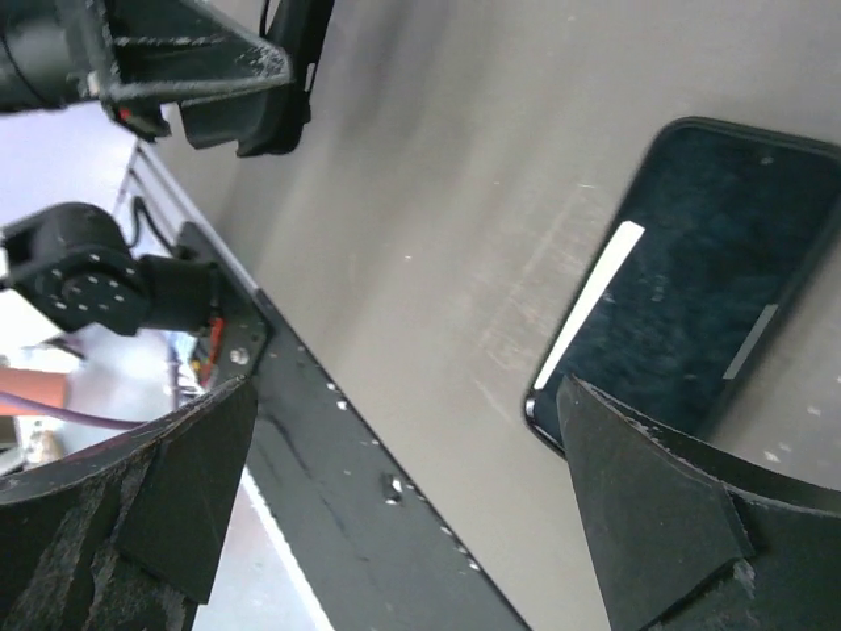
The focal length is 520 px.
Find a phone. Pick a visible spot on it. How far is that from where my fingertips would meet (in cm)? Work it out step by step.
Where the fingertips would meet: pixel (407, 390), depth ≈ 14.9 cm
Phone: pixel (726, 224), depth ≈ 19.4 cm
Ahead = object depth - fingertip depth = 19.4 - 14.9 = 4.5 cm
Right of the fingertips ≈ 12.0 cm
Down from the fingertips ≈ -5.7 cm
Distance = sqrt(ahead^2 + right^2 + down^2) = sqrt(4.5^2 + 12.0^2 + (-5.7)^2) = 14.0 cm
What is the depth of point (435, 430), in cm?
29.2
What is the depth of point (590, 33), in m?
0.25
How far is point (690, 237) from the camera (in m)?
0.20
